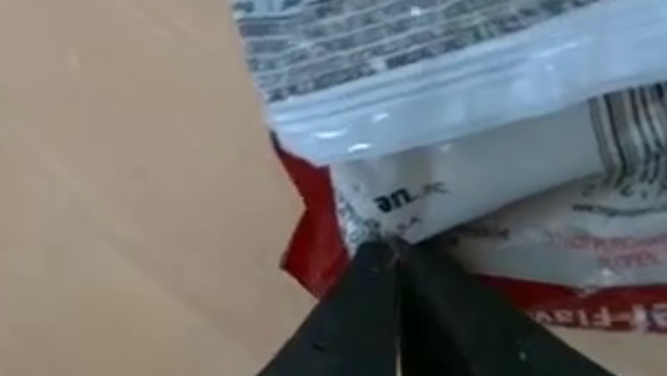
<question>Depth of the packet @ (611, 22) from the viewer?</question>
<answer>The depth is 9.0 cm.</answer>
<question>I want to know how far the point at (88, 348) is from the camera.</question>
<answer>That's 15.9 cm.</answer>
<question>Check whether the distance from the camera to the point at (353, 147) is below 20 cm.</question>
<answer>Yes</answer>
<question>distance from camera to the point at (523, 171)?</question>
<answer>Maybe 9.9 cm.</answer>
